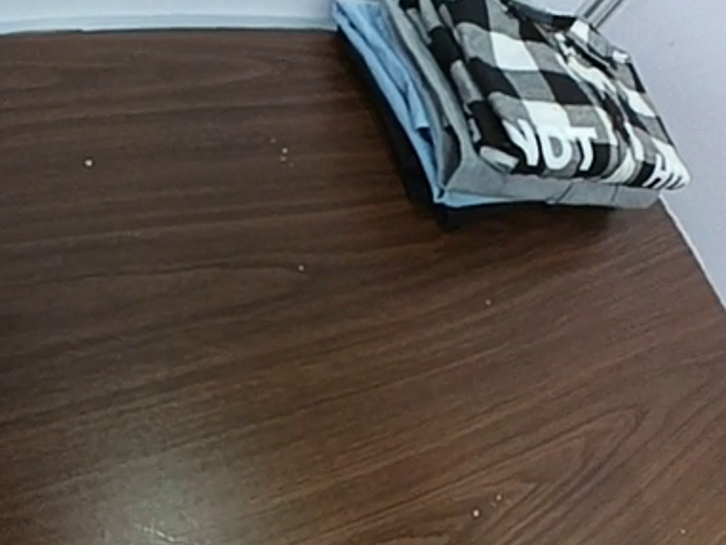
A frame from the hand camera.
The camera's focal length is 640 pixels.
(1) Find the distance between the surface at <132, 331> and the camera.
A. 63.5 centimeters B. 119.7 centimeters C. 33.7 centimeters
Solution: C
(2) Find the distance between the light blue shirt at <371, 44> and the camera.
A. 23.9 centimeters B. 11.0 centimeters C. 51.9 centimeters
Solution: C
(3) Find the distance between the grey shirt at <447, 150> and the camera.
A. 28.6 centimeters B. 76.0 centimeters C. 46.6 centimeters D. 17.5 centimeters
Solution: C
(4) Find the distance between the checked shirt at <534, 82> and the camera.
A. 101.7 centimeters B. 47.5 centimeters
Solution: B
